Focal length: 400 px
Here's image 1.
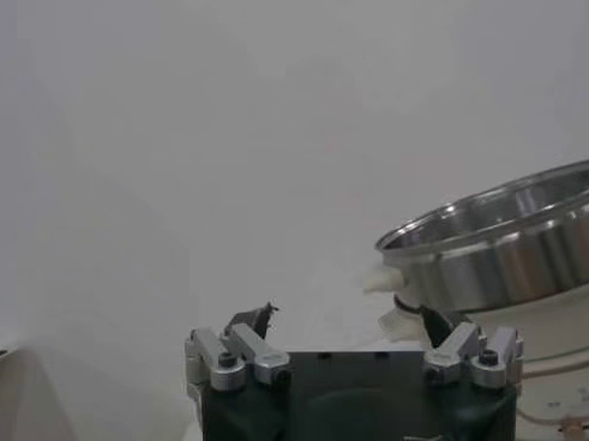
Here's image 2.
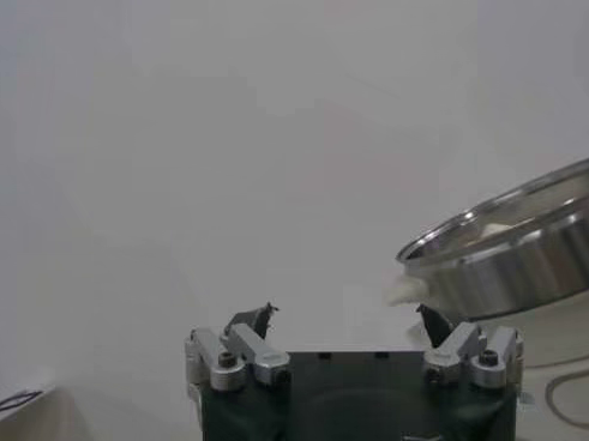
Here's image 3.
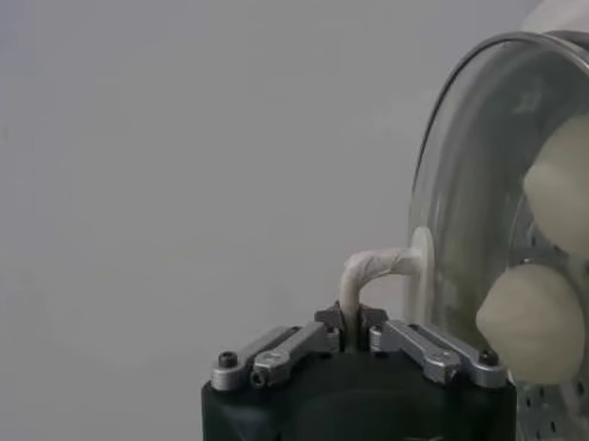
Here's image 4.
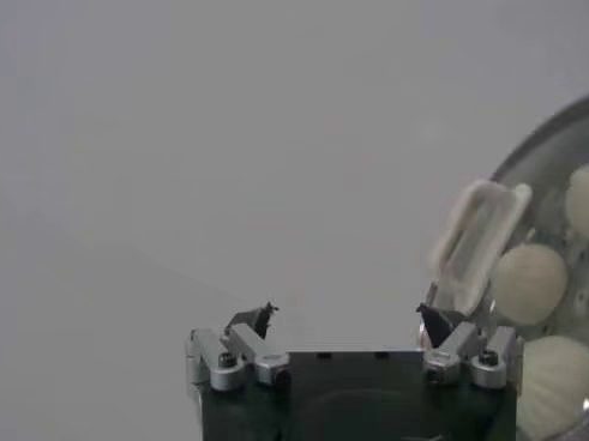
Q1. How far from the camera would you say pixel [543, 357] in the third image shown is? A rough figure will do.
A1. approximately 22 centimetres

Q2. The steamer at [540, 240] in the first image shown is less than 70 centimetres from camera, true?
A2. yes

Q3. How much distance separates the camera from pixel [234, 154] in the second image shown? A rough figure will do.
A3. approximately 76 centimetres

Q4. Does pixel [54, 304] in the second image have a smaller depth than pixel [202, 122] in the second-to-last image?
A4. no

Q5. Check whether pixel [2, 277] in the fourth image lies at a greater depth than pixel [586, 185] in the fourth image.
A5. yes

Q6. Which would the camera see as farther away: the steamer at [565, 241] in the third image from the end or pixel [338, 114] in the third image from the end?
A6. pixel [338, 114] in the third image from the end

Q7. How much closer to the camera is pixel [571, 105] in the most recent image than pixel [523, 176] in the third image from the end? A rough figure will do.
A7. 44 centimetres

